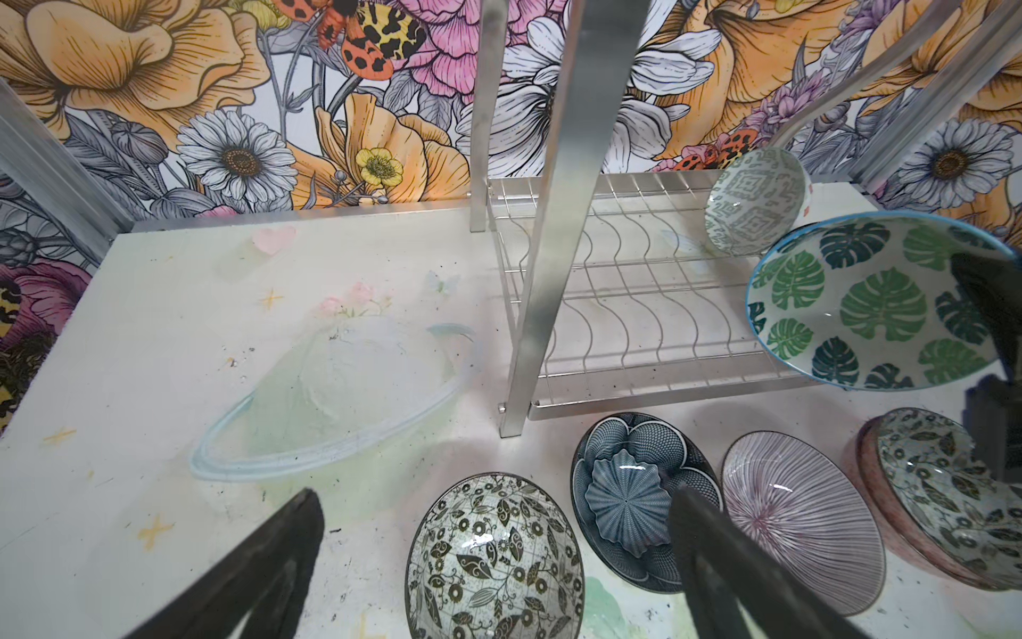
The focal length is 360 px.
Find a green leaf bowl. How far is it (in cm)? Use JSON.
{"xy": [879, 310], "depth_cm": 25.3}
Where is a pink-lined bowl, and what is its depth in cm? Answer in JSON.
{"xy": [797, 531], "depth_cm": 29.8}
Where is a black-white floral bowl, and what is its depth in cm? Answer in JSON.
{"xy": [492, 558], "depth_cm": 28.3}
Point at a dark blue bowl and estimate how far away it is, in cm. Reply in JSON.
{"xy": [636, 492], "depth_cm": 31.0}
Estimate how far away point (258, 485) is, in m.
0.308
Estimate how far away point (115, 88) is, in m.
0.379
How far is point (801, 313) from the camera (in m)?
0.276
